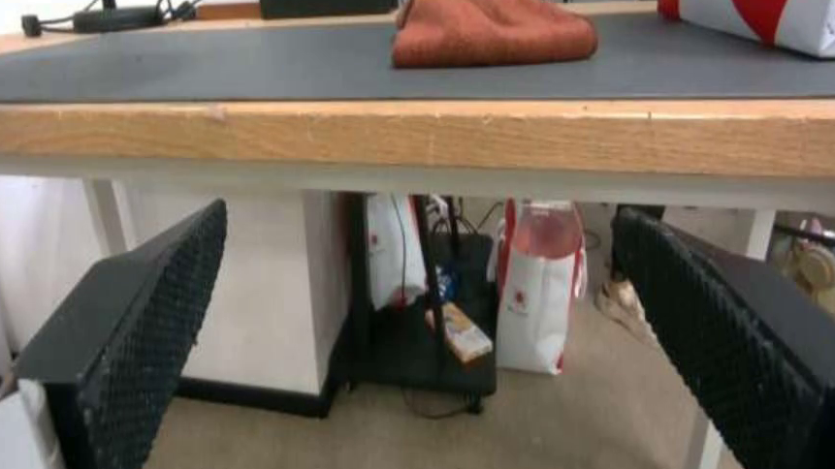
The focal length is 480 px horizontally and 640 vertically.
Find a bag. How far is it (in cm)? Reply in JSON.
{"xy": [395, 253], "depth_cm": 121.8}
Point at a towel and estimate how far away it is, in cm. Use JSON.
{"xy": [489, 23], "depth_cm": 32.6}
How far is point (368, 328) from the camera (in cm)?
122.0
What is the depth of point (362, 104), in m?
0.256
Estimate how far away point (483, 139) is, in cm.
23.8
